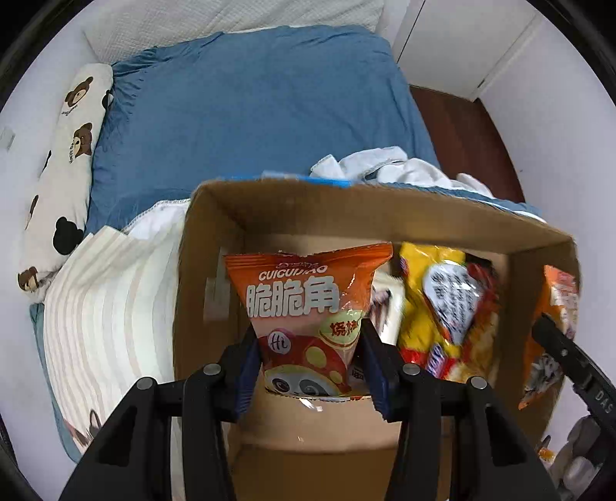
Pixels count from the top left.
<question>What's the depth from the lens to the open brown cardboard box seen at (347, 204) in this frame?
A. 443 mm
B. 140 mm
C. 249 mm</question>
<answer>B.</answer>
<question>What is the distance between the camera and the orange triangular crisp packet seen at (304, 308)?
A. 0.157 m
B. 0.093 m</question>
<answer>B.</answer>
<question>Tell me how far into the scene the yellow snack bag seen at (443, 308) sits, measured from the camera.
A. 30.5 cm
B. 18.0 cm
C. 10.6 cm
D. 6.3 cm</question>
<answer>B.</answer>
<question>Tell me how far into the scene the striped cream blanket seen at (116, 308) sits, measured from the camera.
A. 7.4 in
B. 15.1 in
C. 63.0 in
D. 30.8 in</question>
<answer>A.</answer>
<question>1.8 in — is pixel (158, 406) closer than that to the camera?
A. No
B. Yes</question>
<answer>A.</answer>
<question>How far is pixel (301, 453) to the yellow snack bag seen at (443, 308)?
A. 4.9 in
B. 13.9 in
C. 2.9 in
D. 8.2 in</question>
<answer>D.</answer>
